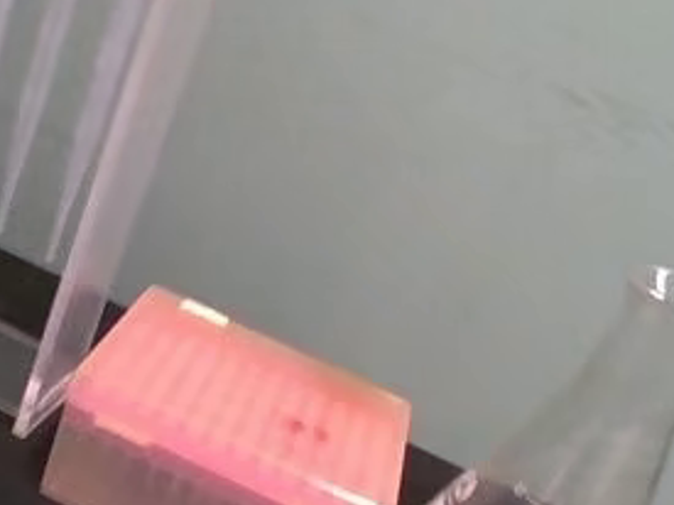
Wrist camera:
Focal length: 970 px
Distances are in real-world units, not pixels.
The spot at 503,459 and the spot at 567,207 are 41.4 centimetres apart.
The photo places the spot at 503,459 at a depth of 33.3 centimetres.
In this image, the depth of the spot at 322,94 is roughly 71.8 centimetres.
The camera sees the spot at 567,207 at a depth of 72.0 centimetres.
The spot at 452,52 appears at a camera distance of 69.4 centimetres.
The estimated depth of the spot at 537,261 from the camera is 73.2 centimetres.
